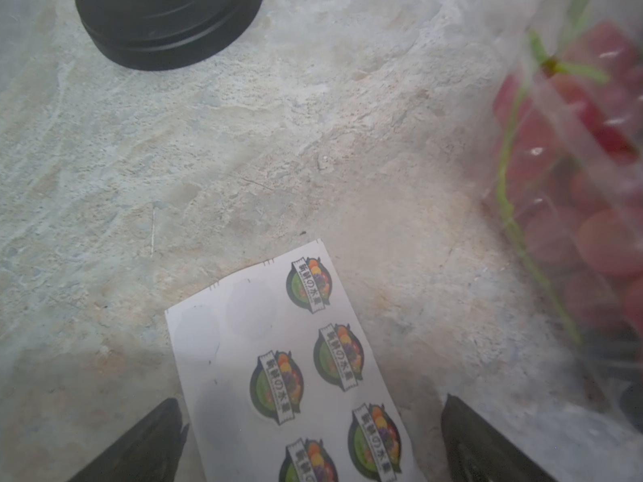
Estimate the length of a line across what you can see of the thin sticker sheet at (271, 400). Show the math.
True size ≈ 7.2 cm
Edge pixels: (193, 431), (375, 359)
Size in the image = √((375 − 193)² + (431 − 359)²) = 196 px
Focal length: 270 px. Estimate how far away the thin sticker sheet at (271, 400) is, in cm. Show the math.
Distance from the camera = focal length × true size ÷ size in the image = 270 × 7.2 ÷ 196 = 9.9 cm
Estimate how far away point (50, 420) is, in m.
0.11
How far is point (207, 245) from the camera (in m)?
0.12
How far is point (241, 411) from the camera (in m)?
0.10
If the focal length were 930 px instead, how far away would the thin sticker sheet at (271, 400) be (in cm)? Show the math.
Distance from the camera = focal length × true size ÷ size in the image = 930 × 7.2 ÷ 196 = 34.2 cm
